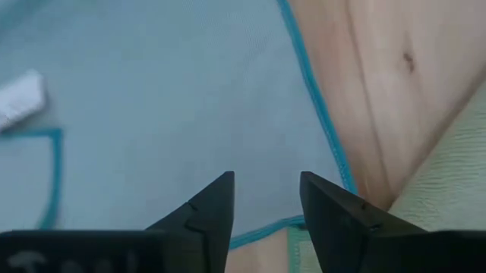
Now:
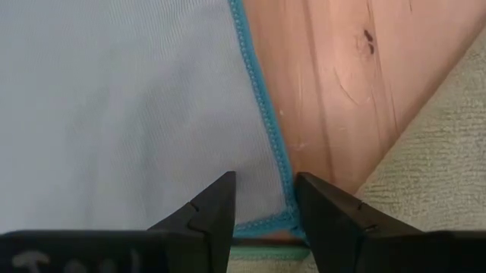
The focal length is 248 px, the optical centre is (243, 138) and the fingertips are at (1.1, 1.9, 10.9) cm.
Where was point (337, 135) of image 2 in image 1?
[387, 137]
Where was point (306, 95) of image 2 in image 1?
[358, 108]
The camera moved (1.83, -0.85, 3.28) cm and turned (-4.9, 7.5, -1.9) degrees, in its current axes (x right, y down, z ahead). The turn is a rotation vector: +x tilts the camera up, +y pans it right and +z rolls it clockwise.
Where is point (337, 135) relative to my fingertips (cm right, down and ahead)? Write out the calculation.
Match in image 1: (387, 137)
Lens distortion: small
Corrected for the turn = (387, 137) rotated by (4.9, -7.5, 1.9) degrees = (347, 120)
Shift in y = 120 - 135 = -15 px
Pixels from centre = 120 - 138 = -18 px
Depth = (focal length * move down - pixels from centre * move ahead) / shift = (248 * (-0.85) - (-18) * 3.28) / (-15) = (-210.8 - (-59.04)) / (-15) = -151.76 / (-15) = 10.1 cm
Right of the camera = (x - centre x) * depth / focal length = (337 - 243) * 10.1 / 248 = 3.8 cm
Down from the camera = (y - centre y) * depth / focal length = (135 - 138) * 10.1 / 248 = -0.1 cm
Offset = (right, down, depth) - fingertips = (3.8, -0.1, 10.1) - (1.1, 1.9, 10.9) = (2.7, -2.0, -0.8) cm
Is that point where the fingertips would close? no
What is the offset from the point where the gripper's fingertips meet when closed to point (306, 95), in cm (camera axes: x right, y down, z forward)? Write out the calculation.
Match in image 1: (358, 108)
Lens distortion: small, but the shift is too small to rely on once the turn is undone
Depth by eye ≈ 10.4 cm
Right of the camera = (x - centre x) * depth / focal length = (306 - 243) * 10.4 / 248 = 2.6 cm
Down from the camera = (y - centre y) * depth / focal length = (95 - 138) * 10.4 / 248 = -1.8 cm
Offset = (right, down, depth) - fingertips = (2.6, -1.8, 10.4) - (1.1, 1.9, 10.9) = (1.5, -3.7, -0.5) cm
Is that point where the fingertips would close? no
